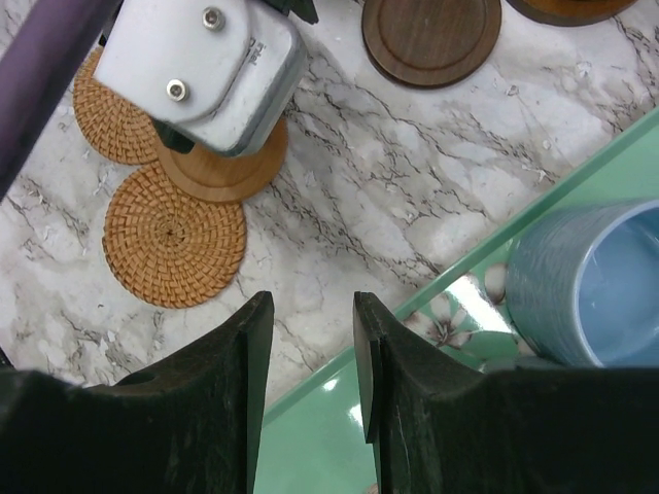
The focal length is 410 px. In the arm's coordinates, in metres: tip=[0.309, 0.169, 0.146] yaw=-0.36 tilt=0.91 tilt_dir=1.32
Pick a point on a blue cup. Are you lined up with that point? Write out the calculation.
Blue cup: at (570, 311)
Where the gripper would land if lowered straight down: (343, 279)
Gap right in the image ≈ 0.108 m
Gap up in the image ≈ -0.009 m
Image right, in the arm's axes = (cos(yaw), sin(yaw)) = (cos(-0.36), sin(-0.36)) = (0.936, -0.352)
Image up, in the arm's axes = (-sin(yaw), cos(yaw)) = (0.352, 0.936)
Move = gap right × image right + gap up × image up = 0.108 × (0.936, -0.352) + (-0.009) × (0.352, 0.936) = (0.098, -0.046) m
Goal = tip + move = (0.309, 0.169) + (0.098, -0.046) = (0.407, 0.123) m
Distance to move = √(0.098² + (-0.046)²) = 0.108 m
Lined up (within 0.02 m)? 0.108 ≥ 0.02, so no
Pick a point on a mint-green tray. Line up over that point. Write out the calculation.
Mint-green tray: at (314, 452)
Where the gripper would land if lowered straight down: (343, 279)
Gap right in the image ≈ -0.021 m
Gap up in the image ≈ -0.121 m
Image right, in the arm's axes = (cos(yaw), sin(yaw)) = (cos(-0.36), sin(-0.36)) = (0.936, -0.352)
Image up, in the arm's axes = (-sin(yaw), cos(yaw)) = (0.352, 0.936)
Move = gap right × image right + gap up × image up = -0.021 × (0.936, -0.352) + (-0.121) × (0.352, 0.936) = (-0.062, -0.106) m
Goal = tip + move = (0.309, 0.169) + (-0.062, -0.106) = (0.247, 0.063) m
Distance to move = √((-0.062)² + (-0.106)²) = 0.123 m
Lined up to begin with (within 0.02 m)? 0.123 ≥ 0.02, so no
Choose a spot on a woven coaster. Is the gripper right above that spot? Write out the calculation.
Woven coaster: at (172, 244)
Where the gripper would land if lowered straight down: (343, 279)
Gap right in the image ≈ -0.123 m
Gap up in the image ≈ 0.024 m
Image right, in the arm's axes = (cos(yaw), sin(yaw)) = (cos(-0.36), sin(-0.36)) = (0.936, -0.352)
Image up, in the arm's axes = (-sin(yaw), cos(yaw)) = (0.352, 0.936)
Move = gap right × image right + gap up × image up = -0.123 × (0.936, -0.352) + 0.024 × (0.352, 0.936) = (-0.107, 0.066) m
Goal = tip + move = (0.309, 0.169) + (-0.107, 0.066) = (0.202, 0.235) m
Distance to move = √((-0.107)² + 0.066²) = 0.126 m
Lined up (within 0.02 m)? 0.126 ≥ 0.02, so no
